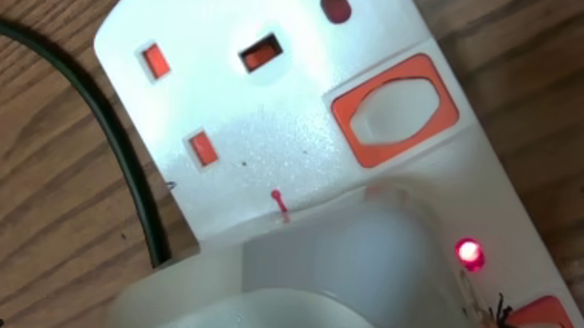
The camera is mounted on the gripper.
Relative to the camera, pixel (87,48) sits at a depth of 14 centimeters.
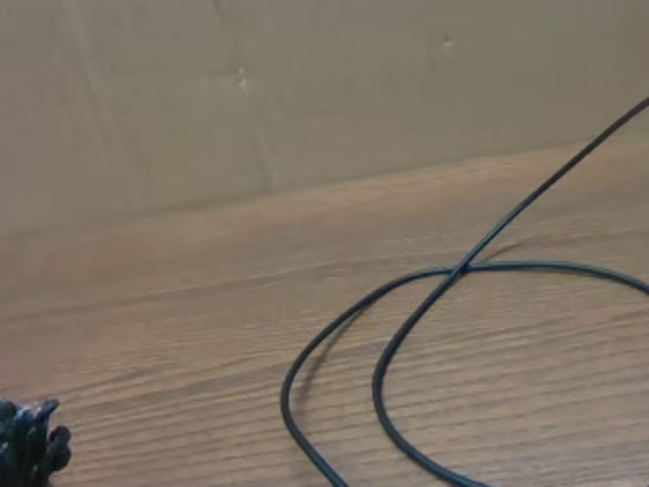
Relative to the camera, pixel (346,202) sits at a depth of 60 centimeters.
